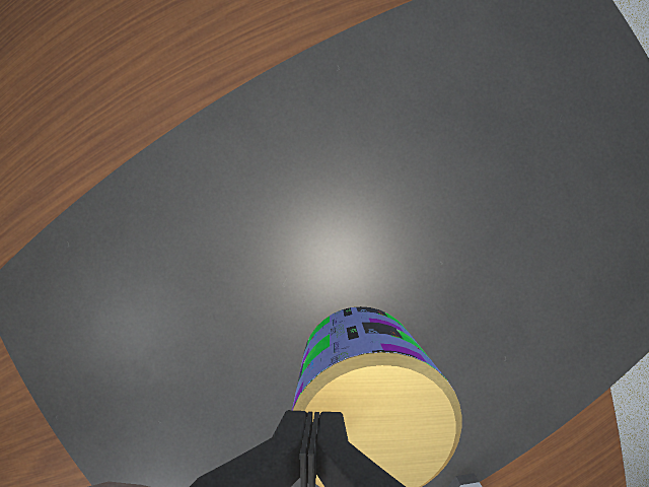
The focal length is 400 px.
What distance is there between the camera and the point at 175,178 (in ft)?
0.846

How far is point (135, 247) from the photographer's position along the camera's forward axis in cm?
25.9

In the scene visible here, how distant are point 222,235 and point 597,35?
345mm

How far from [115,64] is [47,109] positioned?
7.1cm

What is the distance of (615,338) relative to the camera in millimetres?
257

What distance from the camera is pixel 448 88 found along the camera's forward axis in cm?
25.4

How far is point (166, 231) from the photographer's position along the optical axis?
0.849ft

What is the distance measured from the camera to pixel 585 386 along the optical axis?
258 millimetres

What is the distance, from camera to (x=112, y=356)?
26.1 cm

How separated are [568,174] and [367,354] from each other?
0.705ft

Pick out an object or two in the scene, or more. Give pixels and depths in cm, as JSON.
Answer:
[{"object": "can", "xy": [381, 393], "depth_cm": 14.9}]

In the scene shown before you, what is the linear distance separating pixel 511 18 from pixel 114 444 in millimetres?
461

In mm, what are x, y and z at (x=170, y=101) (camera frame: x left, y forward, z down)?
(110, 258, -100)

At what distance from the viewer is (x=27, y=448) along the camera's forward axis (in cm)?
26.7

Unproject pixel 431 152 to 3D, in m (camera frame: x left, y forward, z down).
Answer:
(-0.071, 0.255, -0.061)
